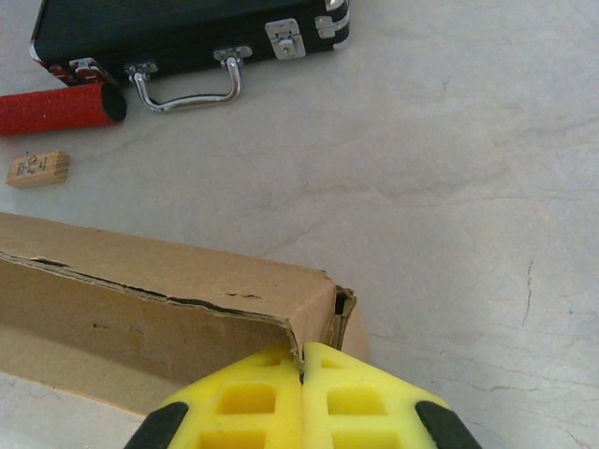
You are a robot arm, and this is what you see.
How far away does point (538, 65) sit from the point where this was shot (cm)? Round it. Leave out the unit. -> 28
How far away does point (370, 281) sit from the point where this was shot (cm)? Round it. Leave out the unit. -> 27
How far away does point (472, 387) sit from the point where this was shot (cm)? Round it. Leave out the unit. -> 23
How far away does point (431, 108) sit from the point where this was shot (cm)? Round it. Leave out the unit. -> 29
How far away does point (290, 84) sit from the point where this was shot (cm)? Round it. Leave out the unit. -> 33
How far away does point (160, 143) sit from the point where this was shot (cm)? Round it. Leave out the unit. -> 35
